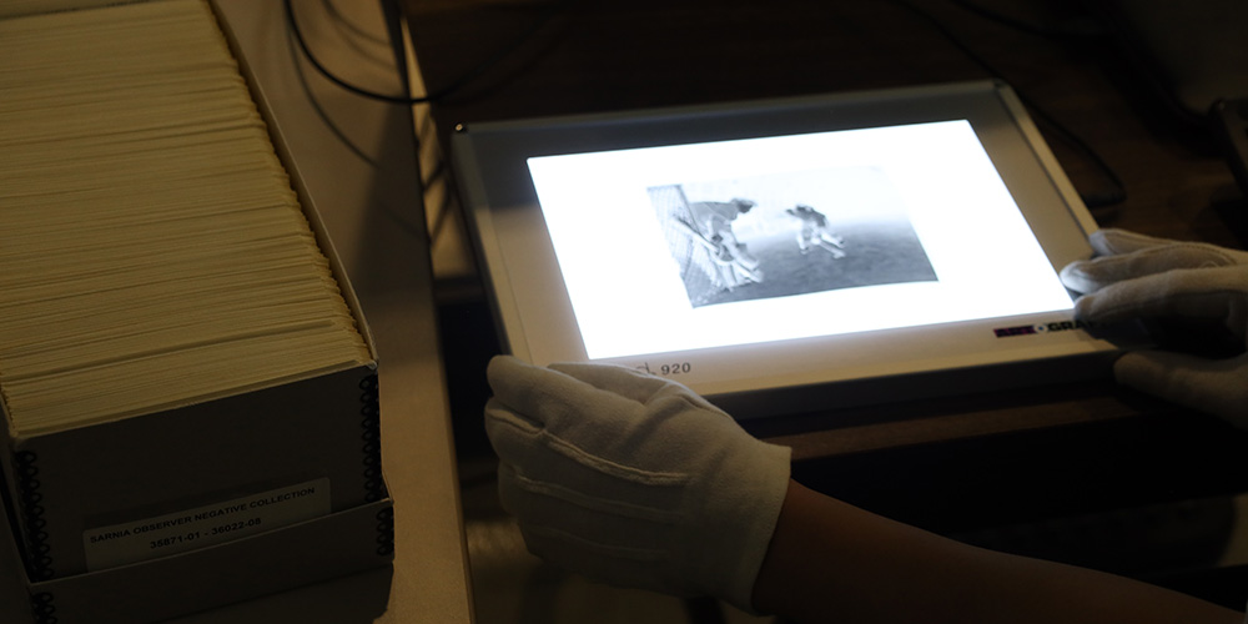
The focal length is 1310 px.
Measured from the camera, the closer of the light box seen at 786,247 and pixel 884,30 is the light box seen at 786,247.
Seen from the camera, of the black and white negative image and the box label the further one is the black and white negative image.
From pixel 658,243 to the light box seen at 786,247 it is 65 millimeters.
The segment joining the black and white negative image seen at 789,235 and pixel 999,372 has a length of 121 millimeters.
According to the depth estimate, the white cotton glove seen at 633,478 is 548 millimeters from the camera.
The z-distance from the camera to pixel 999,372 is 633 millimeters.
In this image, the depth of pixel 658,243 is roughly 633 millimeters.
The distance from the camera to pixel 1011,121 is 723 millimeters.
